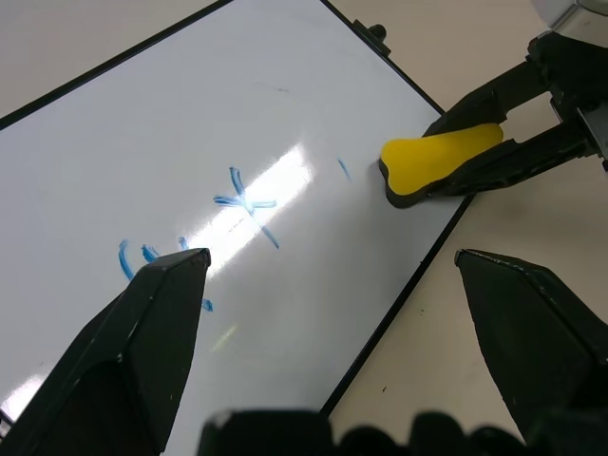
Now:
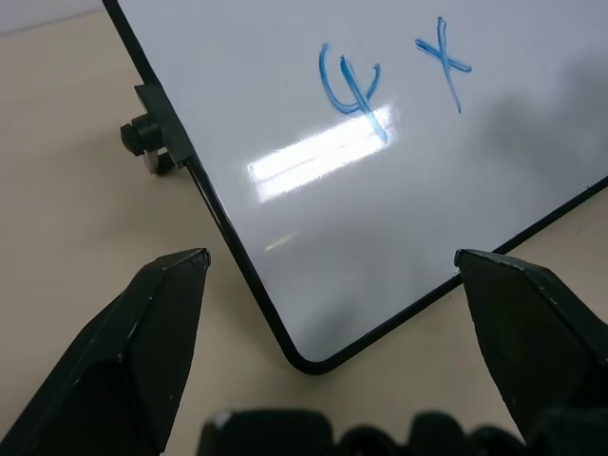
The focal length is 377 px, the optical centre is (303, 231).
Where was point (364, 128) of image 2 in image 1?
hidden
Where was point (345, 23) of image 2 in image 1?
[138, 210]
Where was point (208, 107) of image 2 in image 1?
[10, 354]
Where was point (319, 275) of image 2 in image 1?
out of view
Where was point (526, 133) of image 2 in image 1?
[346, 240]
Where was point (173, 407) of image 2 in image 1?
on the gripper
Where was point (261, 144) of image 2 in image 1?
hidden
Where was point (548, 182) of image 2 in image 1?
[381, 277]
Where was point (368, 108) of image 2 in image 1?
hidden
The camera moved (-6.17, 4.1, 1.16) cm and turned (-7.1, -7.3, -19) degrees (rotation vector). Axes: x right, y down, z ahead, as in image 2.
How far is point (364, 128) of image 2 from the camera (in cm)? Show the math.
Match in image 1: hidden, so can't triangulate
Depth ≈ 16.2 cm
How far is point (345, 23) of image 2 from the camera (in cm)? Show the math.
Match in image 1: (138, 210)
Lens distortion: small
With the camera's turn undone = (138, 210) rotated by (7.1, 7.3, 19) degrees = (212, 121)
Disparity in x = 212 - 345 = -133 px
Pixels from centre = 212 - 303 = -91 px
Depth = (focal length * move right - pixels from centre * move ahead) / disparity = (377 * (-6.17) - (-91) * 1.16) / (-133) = (-2326.09 - (-105.56)) / (-133) = -2220.53 / (-133) = 16.7 cm
